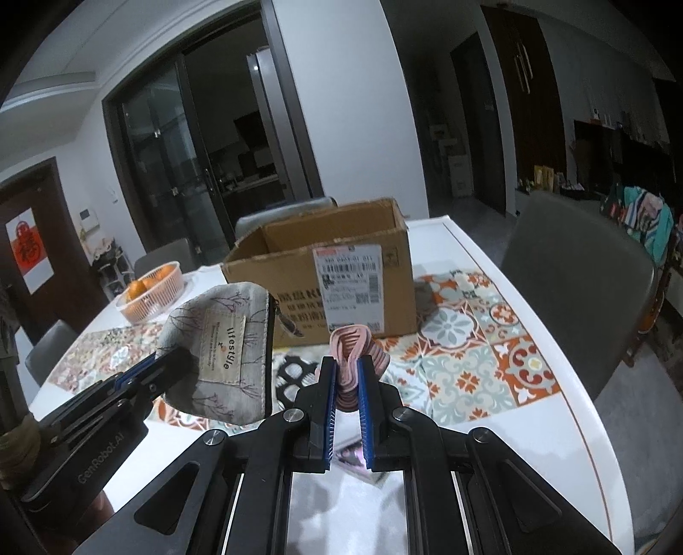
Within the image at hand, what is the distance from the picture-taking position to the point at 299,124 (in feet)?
4.106

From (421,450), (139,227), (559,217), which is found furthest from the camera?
(139,227)

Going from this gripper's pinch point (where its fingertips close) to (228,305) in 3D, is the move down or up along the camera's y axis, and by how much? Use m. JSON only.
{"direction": "up", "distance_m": 0.029}

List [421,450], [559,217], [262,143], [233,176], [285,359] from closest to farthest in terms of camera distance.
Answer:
[421,450]
[285,359]
[559,217]
[262,143]
[233,176]

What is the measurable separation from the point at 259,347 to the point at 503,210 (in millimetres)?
3059

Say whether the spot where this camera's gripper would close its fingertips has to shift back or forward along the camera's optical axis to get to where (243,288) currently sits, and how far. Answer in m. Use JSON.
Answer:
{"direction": "forward", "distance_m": 0.049}

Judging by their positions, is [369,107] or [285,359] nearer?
[285,359]

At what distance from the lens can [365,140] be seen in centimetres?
128.0

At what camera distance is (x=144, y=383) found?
0.341ft

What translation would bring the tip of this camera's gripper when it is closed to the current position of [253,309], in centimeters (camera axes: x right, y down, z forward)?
(-6.5, -2.6, 4.7)

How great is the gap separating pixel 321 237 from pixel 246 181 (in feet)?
12.287

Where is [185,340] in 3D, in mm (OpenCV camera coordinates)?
(-103, 30, 147)

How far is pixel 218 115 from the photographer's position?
2810 mm

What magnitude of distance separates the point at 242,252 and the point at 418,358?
29.0cm

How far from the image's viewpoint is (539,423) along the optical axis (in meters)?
0.190

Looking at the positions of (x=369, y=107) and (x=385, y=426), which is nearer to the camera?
(x=385, y=426)

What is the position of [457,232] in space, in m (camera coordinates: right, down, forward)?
(0.273, -0.150, 0.588)

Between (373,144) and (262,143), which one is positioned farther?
(262,143)

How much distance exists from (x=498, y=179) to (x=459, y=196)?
864 mm

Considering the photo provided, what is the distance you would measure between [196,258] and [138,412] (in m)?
0.968

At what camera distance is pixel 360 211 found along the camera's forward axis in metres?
0.400

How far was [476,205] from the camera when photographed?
2896 millimetres

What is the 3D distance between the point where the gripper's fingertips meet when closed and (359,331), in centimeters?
2.1

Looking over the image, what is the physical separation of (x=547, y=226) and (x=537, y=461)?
39.7cm

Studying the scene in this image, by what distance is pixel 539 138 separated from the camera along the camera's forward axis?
162.8cm

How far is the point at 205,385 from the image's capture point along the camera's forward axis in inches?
5.74

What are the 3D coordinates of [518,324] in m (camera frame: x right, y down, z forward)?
(0.240, 0.042, 0.308)
